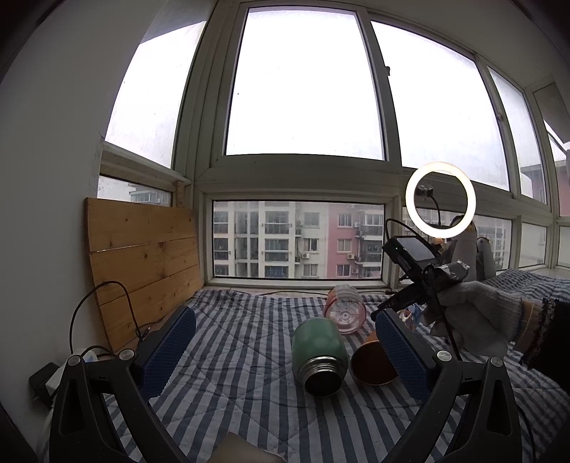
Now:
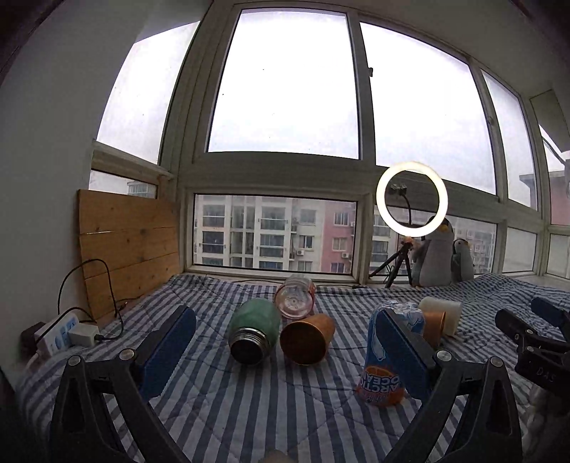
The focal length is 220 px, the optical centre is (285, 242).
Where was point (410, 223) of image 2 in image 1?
[439, 225]
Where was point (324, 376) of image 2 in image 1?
[400, 393]
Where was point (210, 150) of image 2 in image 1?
[228, 153]
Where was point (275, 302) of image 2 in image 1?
[327, 318]
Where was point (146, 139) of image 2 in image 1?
[158, 142]
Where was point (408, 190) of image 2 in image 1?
[435, 190]
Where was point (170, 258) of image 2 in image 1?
[190, 272]
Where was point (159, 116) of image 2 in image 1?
[171, 117]
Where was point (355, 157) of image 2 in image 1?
[381, 158]
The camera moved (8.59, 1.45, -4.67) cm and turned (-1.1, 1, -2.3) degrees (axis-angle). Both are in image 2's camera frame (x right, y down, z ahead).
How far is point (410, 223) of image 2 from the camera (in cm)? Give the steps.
In image 1: (439, 225)
Lens distortion: too large to triangulate
Depth ≈ 65.9 cm
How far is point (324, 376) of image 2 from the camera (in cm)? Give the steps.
In image 1: (400, 393)
Lens distortion: too large to triangulate
Depth ≈ 25.7 cm
